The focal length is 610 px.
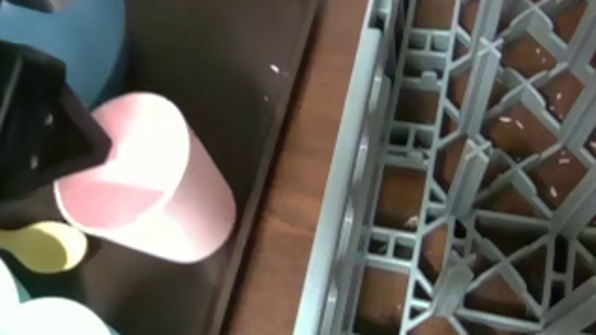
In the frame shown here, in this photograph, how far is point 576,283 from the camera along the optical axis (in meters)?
0.32

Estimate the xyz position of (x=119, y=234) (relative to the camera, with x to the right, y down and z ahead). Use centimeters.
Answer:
(-8.9, 3.3, 29.2)

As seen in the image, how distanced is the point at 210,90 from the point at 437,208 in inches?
6.64

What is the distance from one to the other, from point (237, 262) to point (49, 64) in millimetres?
162

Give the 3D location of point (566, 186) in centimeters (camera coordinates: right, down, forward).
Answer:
(14.5, 1.1, 35.3)

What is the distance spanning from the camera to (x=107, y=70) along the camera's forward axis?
1.216 ft

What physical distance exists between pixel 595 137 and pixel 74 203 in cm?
28.6

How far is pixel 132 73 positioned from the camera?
16.79 inches

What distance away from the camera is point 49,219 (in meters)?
0.39

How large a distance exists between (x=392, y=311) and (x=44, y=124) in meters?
0.20

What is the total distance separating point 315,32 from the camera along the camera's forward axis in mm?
423

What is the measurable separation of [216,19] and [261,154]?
116 millimetres

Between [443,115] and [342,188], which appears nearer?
[342,188]

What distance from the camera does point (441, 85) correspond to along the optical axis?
377 millimetres

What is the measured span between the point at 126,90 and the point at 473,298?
26.2 cm

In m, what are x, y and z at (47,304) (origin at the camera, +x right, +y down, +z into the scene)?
(-0.118, 0.064, 0.272)

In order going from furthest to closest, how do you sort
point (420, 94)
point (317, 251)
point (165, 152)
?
point (420, 94) → point (165, 152) → point (317, 251)

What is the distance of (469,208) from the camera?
12.84 inches

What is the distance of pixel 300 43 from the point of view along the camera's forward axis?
412mm

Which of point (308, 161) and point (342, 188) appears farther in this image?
point (308, 161)

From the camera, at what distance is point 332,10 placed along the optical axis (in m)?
0.43

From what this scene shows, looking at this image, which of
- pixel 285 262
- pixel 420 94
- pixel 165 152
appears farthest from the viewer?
pixel 420 94

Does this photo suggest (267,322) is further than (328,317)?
Yes
